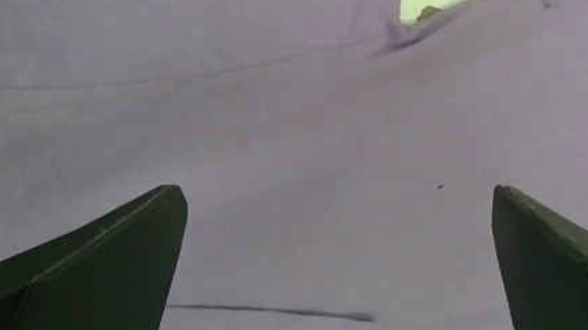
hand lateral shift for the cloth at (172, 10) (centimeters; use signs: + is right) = -8.4
